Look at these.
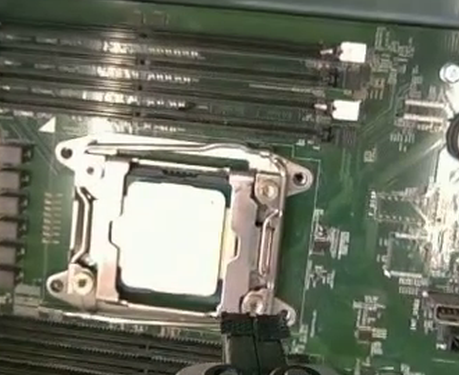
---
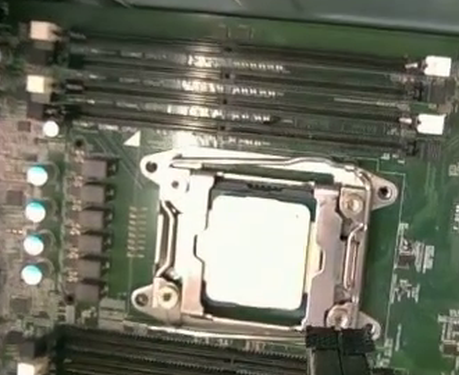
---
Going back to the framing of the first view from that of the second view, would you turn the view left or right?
right
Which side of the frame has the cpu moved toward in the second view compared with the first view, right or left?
right
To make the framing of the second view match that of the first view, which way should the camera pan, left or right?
right
